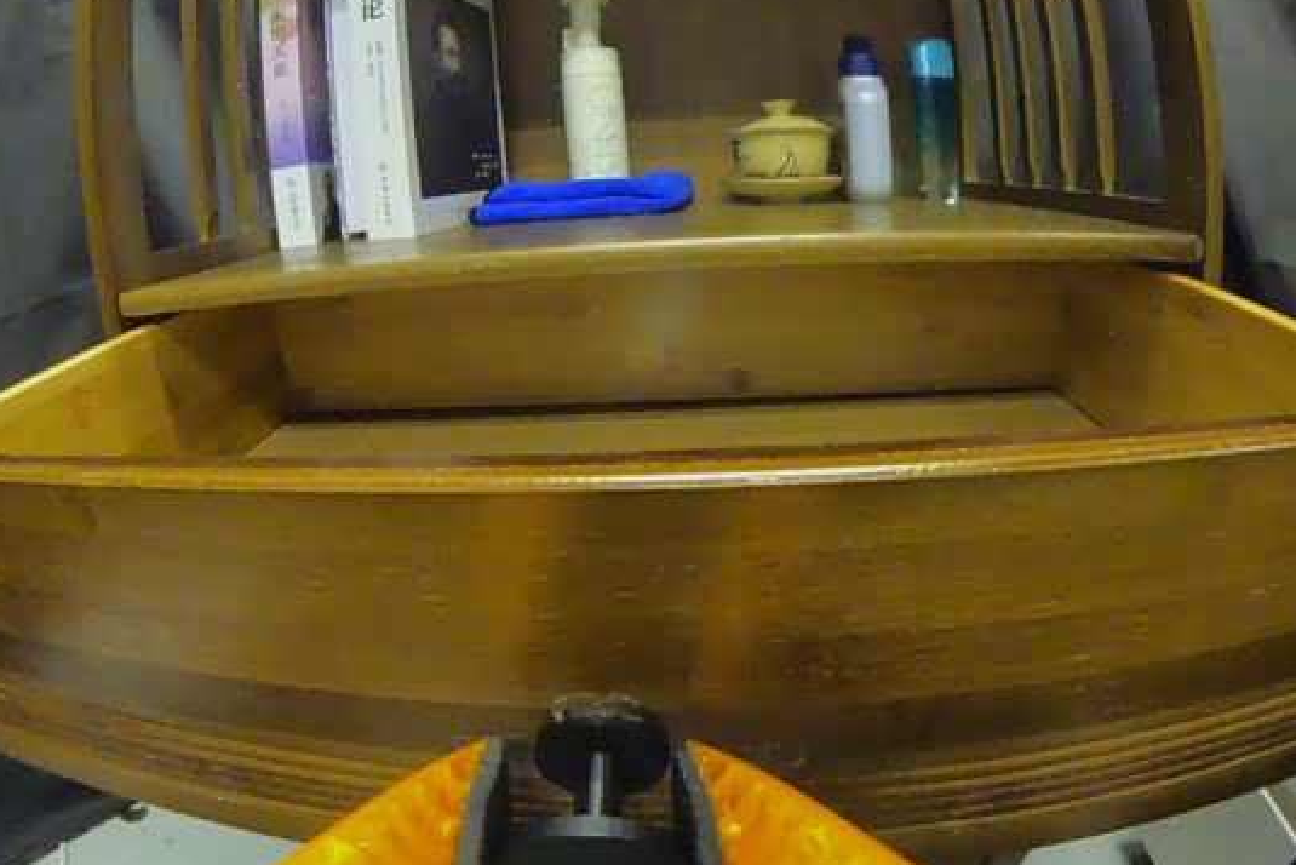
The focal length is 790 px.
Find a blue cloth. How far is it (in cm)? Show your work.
Location: (585, 199)
Edge pixels: (477, 206), (694, 190)
Size in the image = √((694 − 477)² + (206 − 190)²) = 218 px
Physical size ≈ 14.4 cm
Depth = focal length × physical size / size in the image = 790 × 14.4 / 218 = 52.2 cm
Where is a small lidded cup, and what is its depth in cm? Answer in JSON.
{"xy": [783, 149], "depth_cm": 49.5}
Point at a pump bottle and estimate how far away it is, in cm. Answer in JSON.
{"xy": [594, 88], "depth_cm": 51.2}
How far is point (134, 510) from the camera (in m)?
0.152
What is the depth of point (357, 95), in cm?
43.8
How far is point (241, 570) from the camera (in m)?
0.153
